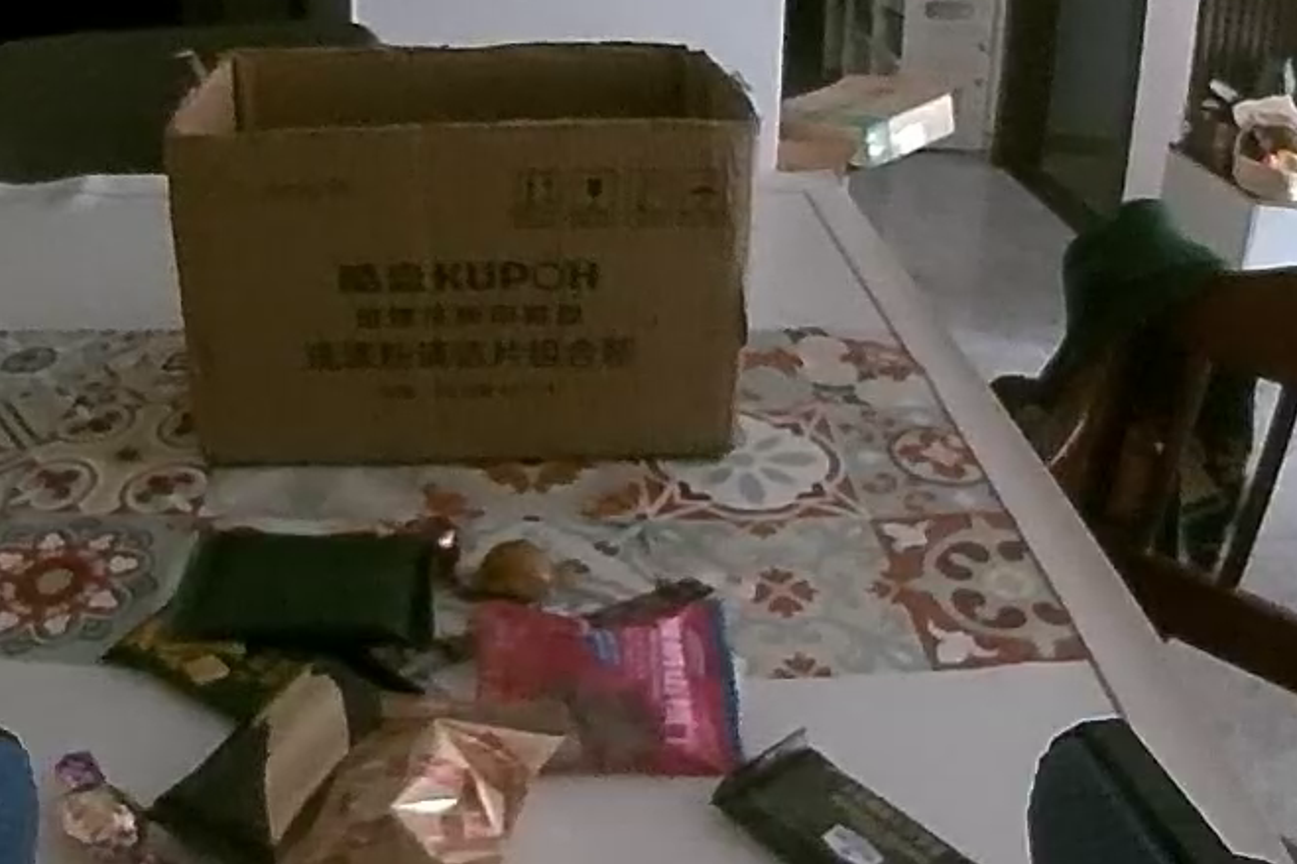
1. Would the cardboard box at column 422, row 248 make it through a 0.35 meters-wide passage? Return JSON.
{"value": true}
